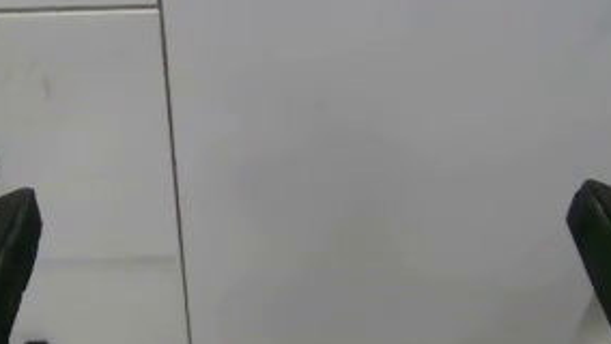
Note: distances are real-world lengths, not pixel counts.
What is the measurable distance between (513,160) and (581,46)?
0.327 ft

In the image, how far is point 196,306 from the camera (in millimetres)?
625

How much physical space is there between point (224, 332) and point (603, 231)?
56.0cm

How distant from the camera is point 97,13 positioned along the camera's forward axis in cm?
46.2

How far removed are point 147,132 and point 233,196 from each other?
3.46 inches

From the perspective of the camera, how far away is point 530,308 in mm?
686

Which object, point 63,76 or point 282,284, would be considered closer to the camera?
point 63,76

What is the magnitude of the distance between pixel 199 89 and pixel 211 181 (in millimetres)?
80

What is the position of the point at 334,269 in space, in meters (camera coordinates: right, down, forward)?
(0.025, 0.087, 0.623)

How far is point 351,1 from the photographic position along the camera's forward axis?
48.3 cm

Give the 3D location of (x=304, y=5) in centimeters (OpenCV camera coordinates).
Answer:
(-0.2, -10.9, 48.0)

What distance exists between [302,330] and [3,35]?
370mm

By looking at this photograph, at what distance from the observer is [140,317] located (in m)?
0.625

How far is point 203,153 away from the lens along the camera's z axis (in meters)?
0.534

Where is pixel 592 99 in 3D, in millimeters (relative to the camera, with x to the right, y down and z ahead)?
(216, -53, 555)

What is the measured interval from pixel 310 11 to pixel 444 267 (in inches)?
10.84

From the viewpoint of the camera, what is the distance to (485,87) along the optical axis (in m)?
0.536

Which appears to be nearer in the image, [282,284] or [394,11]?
[394,11]

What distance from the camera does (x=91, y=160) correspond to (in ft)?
1.715

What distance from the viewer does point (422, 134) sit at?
552mm
